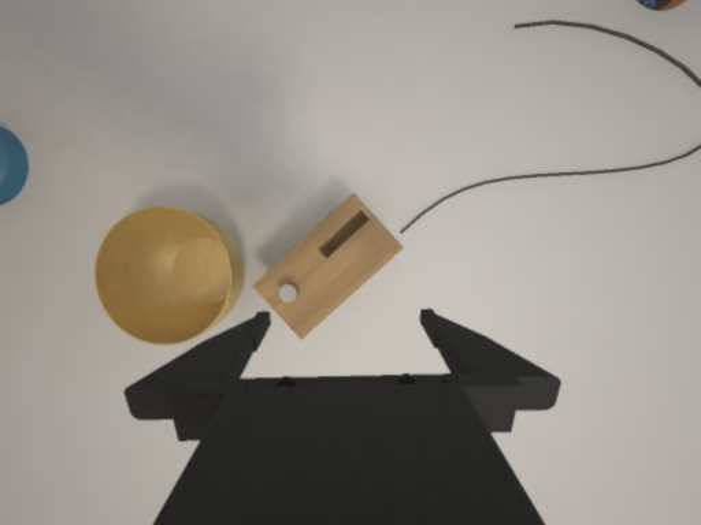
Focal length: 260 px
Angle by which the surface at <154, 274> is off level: 55°
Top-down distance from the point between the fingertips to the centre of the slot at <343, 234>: 5 centimetres
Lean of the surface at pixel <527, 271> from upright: 90°
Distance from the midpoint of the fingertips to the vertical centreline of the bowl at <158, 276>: 16 centimetres
